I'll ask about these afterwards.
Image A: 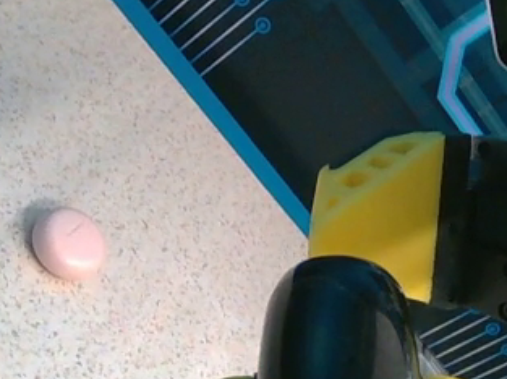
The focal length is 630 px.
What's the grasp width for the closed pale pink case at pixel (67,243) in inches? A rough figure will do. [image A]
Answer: approximately 2 inches
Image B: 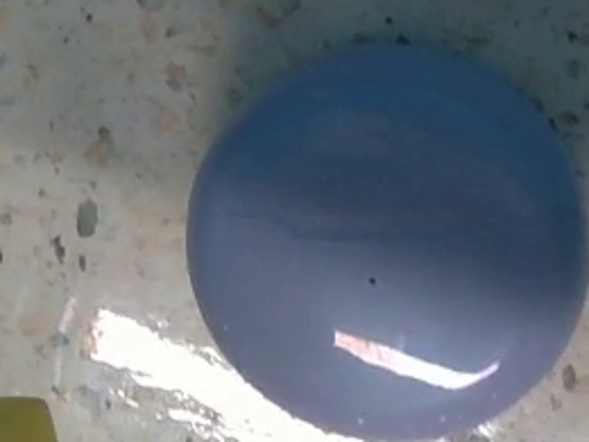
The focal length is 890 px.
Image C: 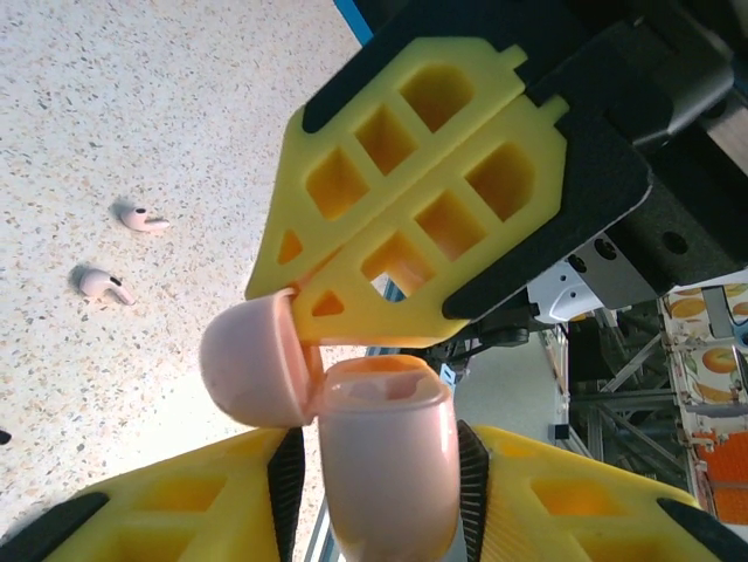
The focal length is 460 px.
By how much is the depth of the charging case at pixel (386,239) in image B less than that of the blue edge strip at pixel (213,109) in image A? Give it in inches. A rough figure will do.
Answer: 24 inches
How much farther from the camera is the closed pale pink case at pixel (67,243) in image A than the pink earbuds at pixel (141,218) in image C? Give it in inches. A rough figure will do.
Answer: 4 inches
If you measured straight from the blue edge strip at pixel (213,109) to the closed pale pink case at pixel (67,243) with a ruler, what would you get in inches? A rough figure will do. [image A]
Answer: approximately 13 inches
